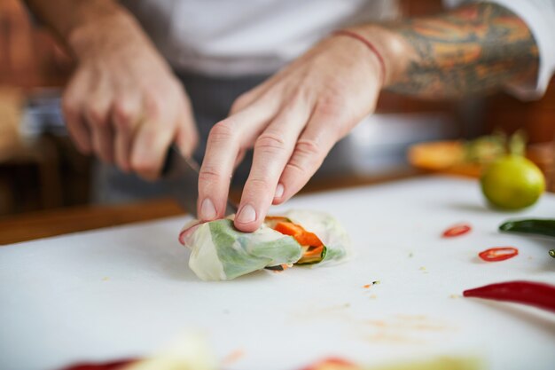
From the camera's viewpoint, is the lime @ x=512, y=183 closer in than the red chili pepper @ x=498, y=254?
[A] No [B] Yes
A
Work out whether the knife @ x=185, y=181 or the rice paper wrapper @ x=258, y=246 is the more distant one.
[A] the knife [B] the rice paper wrapper
A
How do pixel x=243, y=77 and the red bracelet @ x=369, y=47 compare, which is closer to the camera?
[A] the red bracelet @ x=369, y=47 [B] pixel x=243, y=77
A
In three-dimensional space, how far apart are the knife @ x=185, y=181 and the red chili pepper @ x=498, y=254?
[A] 111.0 centimetres [B] 51.0 centimetres [C] 241.2 centimetres [D] 23.5 centimetres
D
How far back from pixel x=373, y=272 is pixel x=121, y=28 along the optical axis?
[A] 16.6 centimetres [B] 34.0 centimetres
A
Give the depth of pixel x=363, y=283 relative to the camera.
[A] 82.1 centimetres [B] 48.7 centimetres
B
Let me check the distance from the lime @ x=512, y=183 to the rice paper wrapper @ x=258, y=246.
[A] 11.7 centimetres [B] 25.5 centimetres [C] 5.3 centimetres
B
distance the red bracelet @ x=369, y=47 and pixel x=363, y=283
[A] 28.8 centimetres [B] 19.0 centimetres
B
